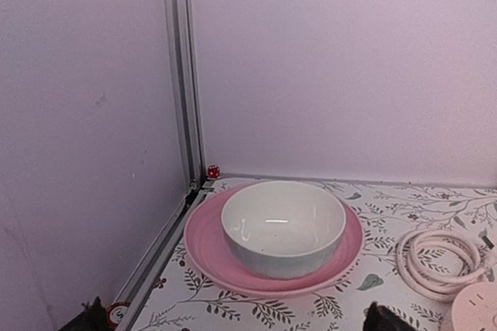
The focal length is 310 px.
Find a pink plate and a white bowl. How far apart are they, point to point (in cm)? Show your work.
Pink plate: pixel (208, 251), depth ≈ 31.5 cm
White bowl: pixel (283, 226), depth ≈ 32.6 cm
Gap across the image ≈ 8.4 cm
Depth gap = 32.6 − 31.5 = 1.1 cm
Straight-line distance = √(gap across the image² + depth gap²) = √(8.4² + 1.1²) = 8.5 cm
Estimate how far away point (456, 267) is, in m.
0.276
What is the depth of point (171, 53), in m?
0.438
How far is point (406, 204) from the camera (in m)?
0.393
